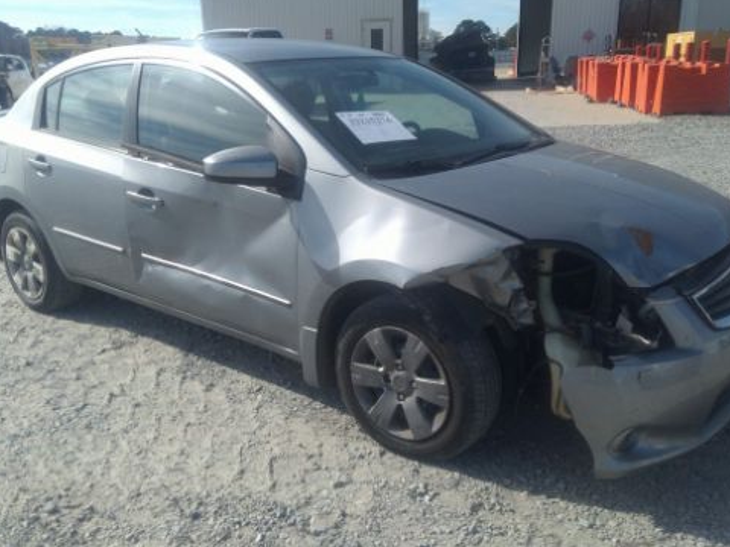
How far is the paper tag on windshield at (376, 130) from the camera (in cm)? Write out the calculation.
Edge pixels: (335, 113), (416, 138)
True size ≈ 40.2 cm
Apparent size = √((416 - 335)² + (138 - 113)²) = 85 px
Focal length ≈ 710 px
Depth = focal length · true size / apparent size = 710 · 40.2 / 85 = 335.8 cm
